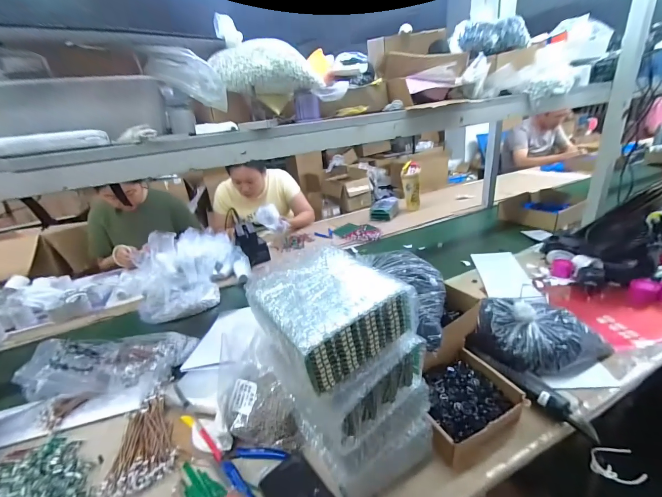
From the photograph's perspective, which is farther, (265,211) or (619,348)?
(265,211)

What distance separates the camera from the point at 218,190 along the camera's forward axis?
1470 mm

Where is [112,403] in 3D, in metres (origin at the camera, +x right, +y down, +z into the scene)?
(-0.442, 0.312, 0.605)

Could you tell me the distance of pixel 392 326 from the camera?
342 mm

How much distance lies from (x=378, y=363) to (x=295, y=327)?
0.356 feet

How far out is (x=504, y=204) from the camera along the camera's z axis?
1.270m

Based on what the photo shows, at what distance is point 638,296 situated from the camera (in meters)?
0.720

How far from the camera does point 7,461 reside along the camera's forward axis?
0.526 meters

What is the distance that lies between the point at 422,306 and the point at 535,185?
1572 mm

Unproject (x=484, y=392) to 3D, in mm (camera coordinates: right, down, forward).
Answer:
(269, 253, 530)

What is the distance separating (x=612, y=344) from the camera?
0.628 metres

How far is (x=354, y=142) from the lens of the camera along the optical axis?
664 millimetres

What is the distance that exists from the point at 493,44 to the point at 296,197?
1.002 m

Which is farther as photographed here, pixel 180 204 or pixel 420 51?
pixel 180 204

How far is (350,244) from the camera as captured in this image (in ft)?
4.082

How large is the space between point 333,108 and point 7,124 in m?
0.561

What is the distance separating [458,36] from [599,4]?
483mm

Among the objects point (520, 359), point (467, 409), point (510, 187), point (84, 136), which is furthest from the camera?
point (510, 187)

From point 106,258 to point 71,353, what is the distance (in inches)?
35.50

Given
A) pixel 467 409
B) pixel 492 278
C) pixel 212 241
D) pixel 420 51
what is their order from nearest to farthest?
pixel 467 409 < pixel 420 51 < pixel 492 278 < pixel 212 241

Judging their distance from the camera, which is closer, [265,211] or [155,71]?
[155,71]

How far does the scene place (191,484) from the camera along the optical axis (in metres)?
0.470

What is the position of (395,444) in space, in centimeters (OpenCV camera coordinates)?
(9.0, 27.2, 41.8)
